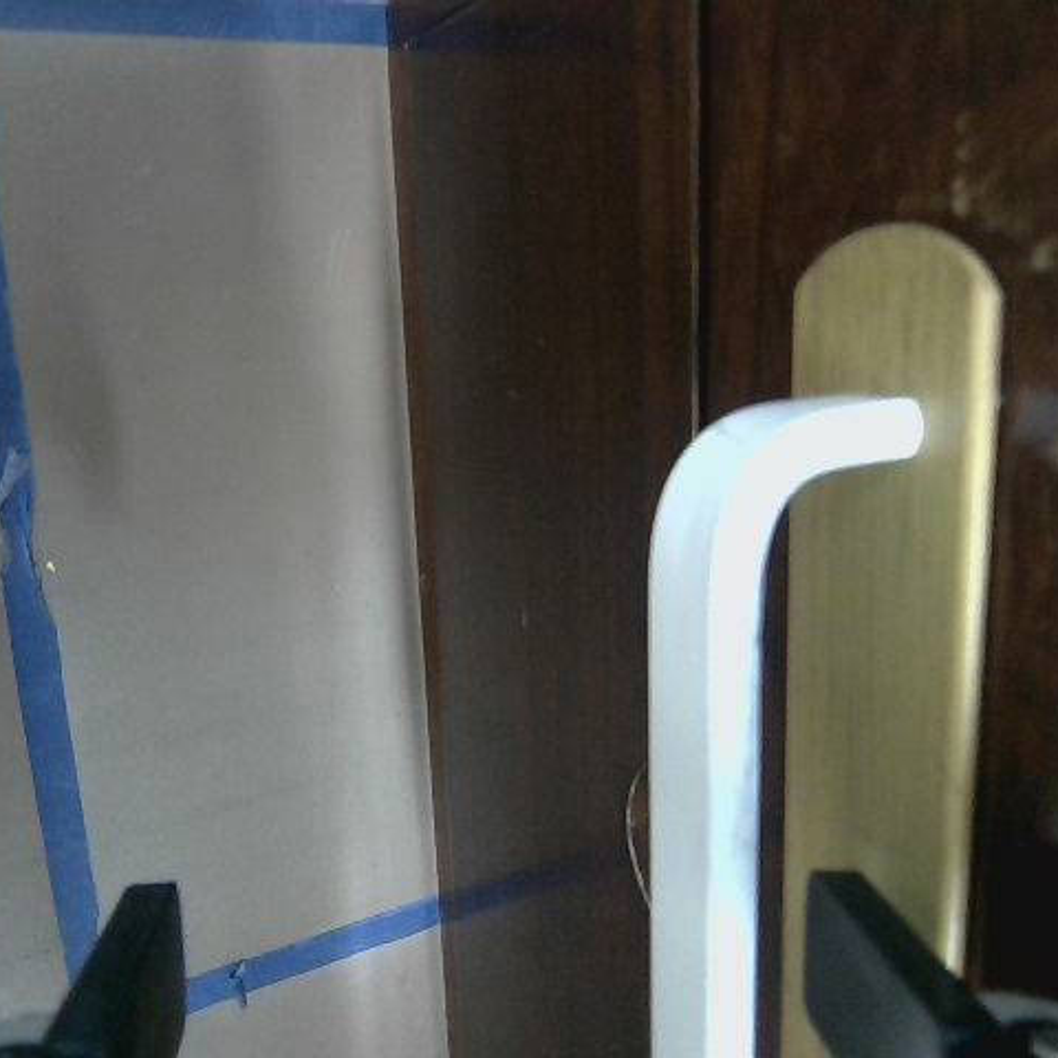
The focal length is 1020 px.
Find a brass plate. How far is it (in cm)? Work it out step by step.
Pixel: (898, 620)
Endpoints: (788, 639), (984, 642)
Apparent size = sqrt((984 - 788)**2 + (642 - 639)**2) = 196 px
Real size ~ 2.7 cm
Depth = focal length * real size / apparent size = 1020 * 2.7 / 196 = 14.1 cm
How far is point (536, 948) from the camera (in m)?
0.248
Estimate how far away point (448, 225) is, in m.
0.235
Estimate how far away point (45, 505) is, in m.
0.235
